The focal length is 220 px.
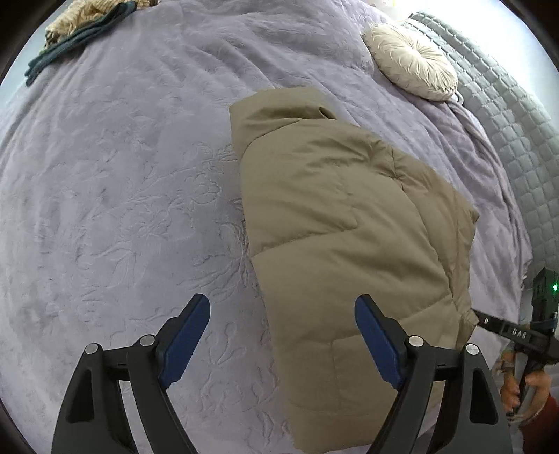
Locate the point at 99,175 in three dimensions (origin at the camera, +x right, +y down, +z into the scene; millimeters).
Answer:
(-241, -85, 203)

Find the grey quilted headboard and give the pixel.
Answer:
(506, 115)

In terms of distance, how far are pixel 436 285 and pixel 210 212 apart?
242 millimetres

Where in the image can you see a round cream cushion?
(412, 63)

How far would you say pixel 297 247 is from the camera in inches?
6.23

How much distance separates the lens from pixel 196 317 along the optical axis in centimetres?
8.9

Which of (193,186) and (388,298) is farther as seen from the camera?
(193,186)

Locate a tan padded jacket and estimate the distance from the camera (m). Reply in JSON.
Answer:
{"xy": [342, 238], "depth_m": 0.152}

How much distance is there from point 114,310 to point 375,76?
81.3cm

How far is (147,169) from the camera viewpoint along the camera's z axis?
0.226m

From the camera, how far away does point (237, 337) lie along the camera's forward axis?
0.201 meters

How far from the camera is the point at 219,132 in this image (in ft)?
0.878

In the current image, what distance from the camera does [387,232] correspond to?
154mm

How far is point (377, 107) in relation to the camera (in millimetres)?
413

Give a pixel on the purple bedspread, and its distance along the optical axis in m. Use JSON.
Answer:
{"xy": [122, 209], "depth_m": 0.204}

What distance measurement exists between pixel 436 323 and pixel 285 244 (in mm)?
153

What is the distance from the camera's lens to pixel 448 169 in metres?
0.425

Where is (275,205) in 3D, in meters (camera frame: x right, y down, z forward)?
(-0.004, -0.026, 0.168)

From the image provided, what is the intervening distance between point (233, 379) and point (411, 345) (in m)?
0.185

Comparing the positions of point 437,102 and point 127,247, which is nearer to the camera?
point 127,247
